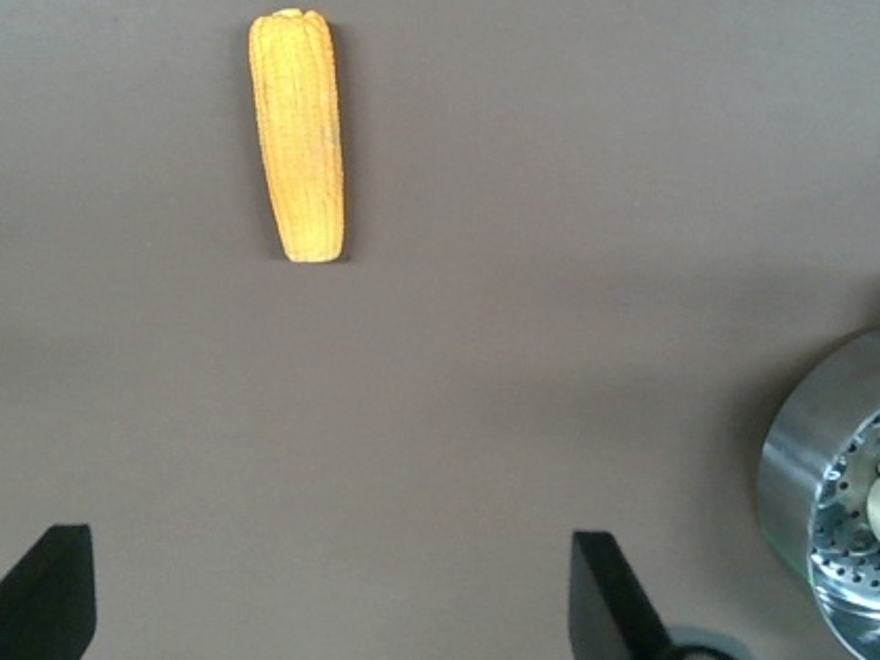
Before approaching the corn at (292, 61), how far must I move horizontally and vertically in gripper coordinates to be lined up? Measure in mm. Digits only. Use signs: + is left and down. 45, -136
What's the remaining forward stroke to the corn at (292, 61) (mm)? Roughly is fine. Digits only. 330
